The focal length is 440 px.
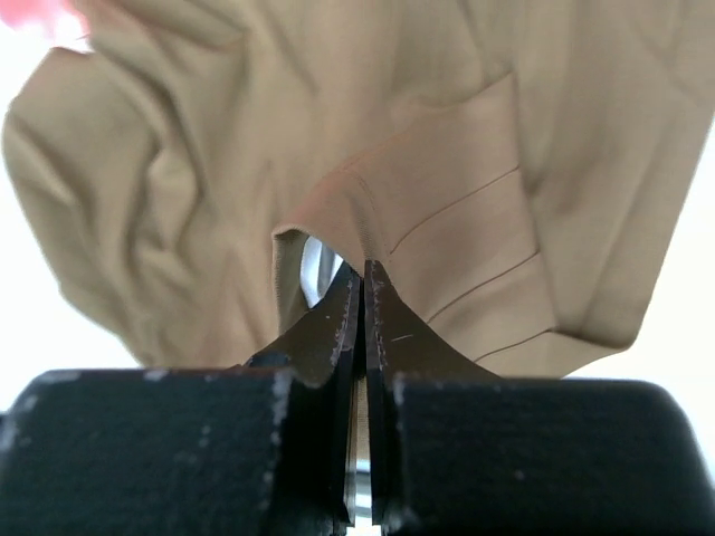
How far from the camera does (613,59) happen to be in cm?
28.4

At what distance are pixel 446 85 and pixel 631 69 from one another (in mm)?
120

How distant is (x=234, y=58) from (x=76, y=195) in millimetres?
157

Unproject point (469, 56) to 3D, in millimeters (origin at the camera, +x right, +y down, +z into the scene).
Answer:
(72, -149, 292)

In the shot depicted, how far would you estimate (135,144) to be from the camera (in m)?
0.325

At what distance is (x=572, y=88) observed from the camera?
29.2 centimetres

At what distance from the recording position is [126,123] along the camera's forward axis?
32.0cm

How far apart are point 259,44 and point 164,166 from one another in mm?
111

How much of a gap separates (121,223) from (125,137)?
0.212 feet

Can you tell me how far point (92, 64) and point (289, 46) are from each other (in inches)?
5.62

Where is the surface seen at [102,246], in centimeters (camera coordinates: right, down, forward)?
(-20.2, -2.4, 33.8)

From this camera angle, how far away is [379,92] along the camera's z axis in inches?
11.65

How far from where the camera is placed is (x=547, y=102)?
295 mm

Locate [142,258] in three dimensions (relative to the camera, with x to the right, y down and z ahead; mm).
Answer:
(-172, -15, 342)

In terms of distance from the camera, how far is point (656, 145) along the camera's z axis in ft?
0.945

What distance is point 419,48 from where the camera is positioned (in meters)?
0.290

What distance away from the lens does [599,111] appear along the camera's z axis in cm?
29.4

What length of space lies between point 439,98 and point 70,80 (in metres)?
0.262
